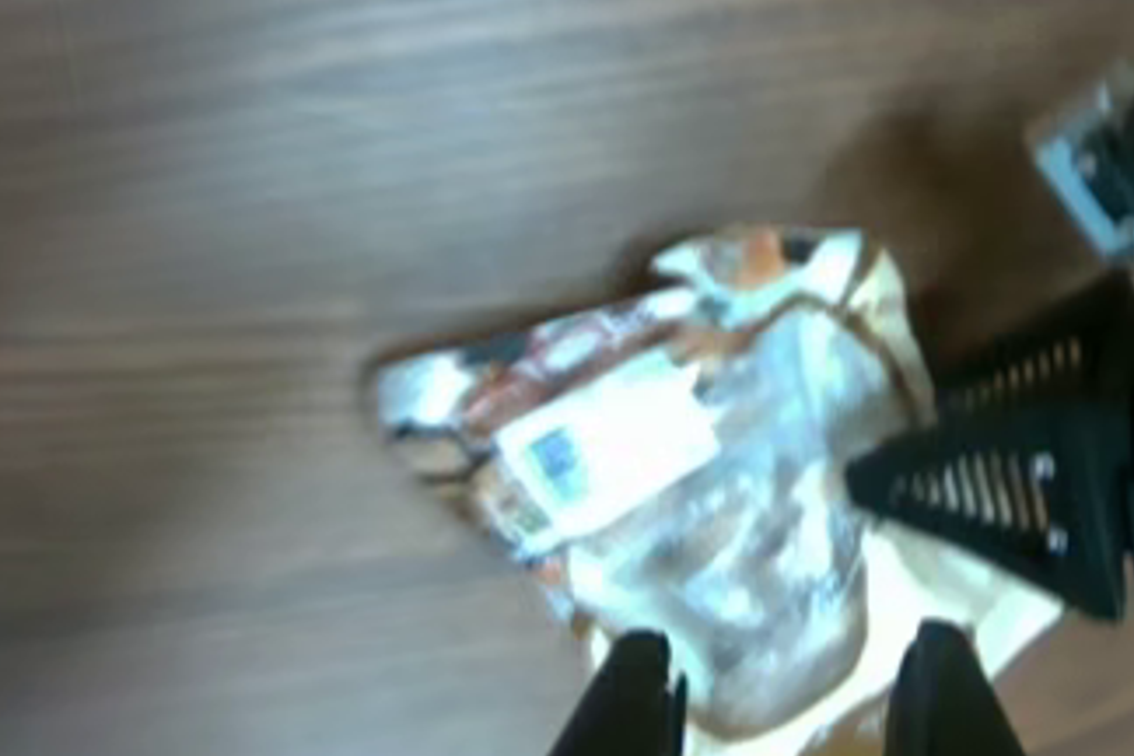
* **measured depth of the white barcode label at column 617, row 435:** 29.8 centimetres
* **length estimate for the white barcode label at column 617, row 435:** 5.0 centimetres
